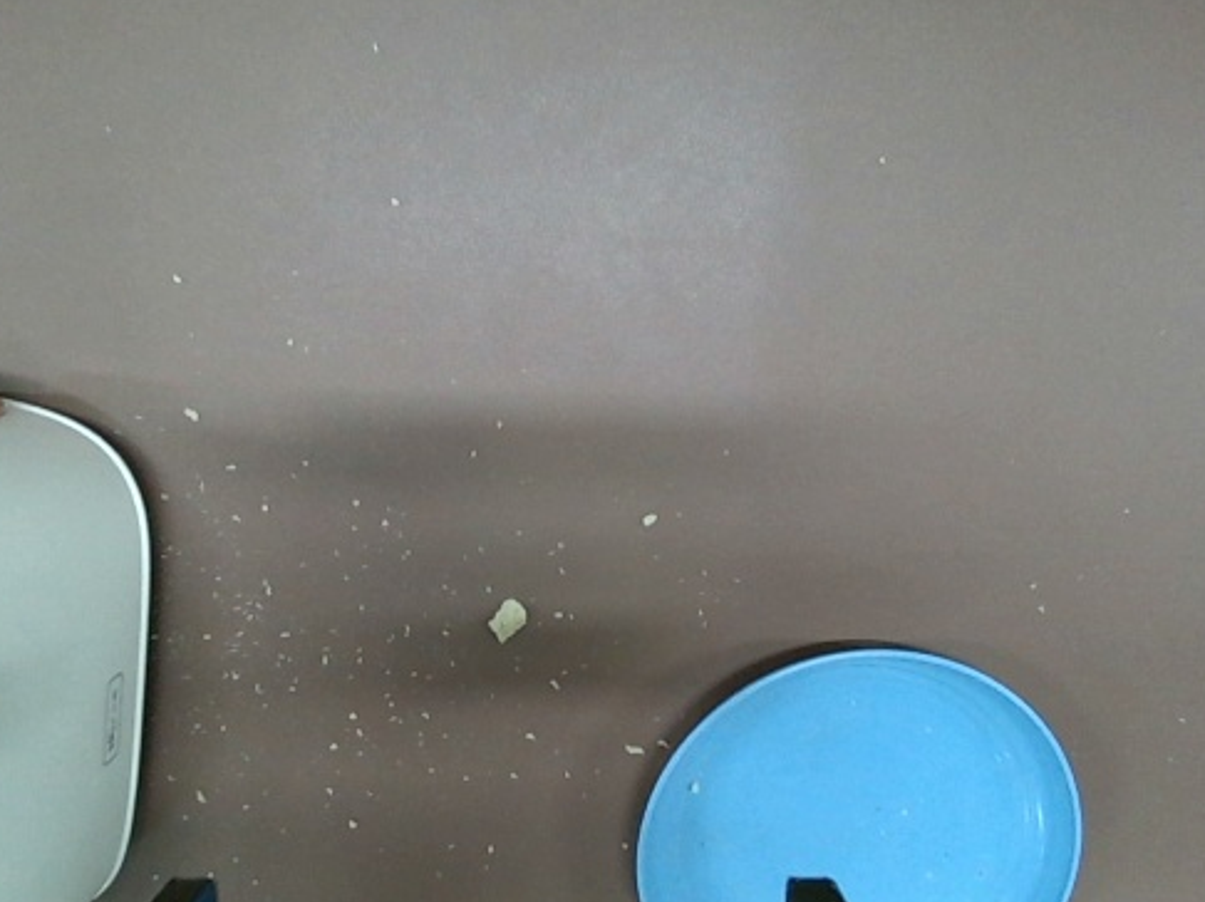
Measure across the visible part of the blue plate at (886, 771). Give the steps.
Actual size ≈ 19.7 cm
Edge pixels: (638, 877), (1077, 794)
Size in the image = √((1077 − 638)² + (877 − 794)²) = 447 px
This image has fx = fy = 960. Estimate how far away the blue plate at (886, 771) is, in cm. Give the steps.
Depth = focal length × actual size / size in the image = 960 × 19.7 / 447 = 42.3 cm
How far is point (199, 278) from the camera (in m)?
0.385
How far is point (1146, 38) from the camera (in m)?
0.368
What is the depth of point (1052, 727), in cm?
43.6
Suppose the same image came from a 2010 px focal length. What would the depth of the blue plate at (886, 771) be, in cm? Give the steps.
Depth = focal length × actual size / size in the image = 2010 × 19.7 / 447 = 88.6 cm
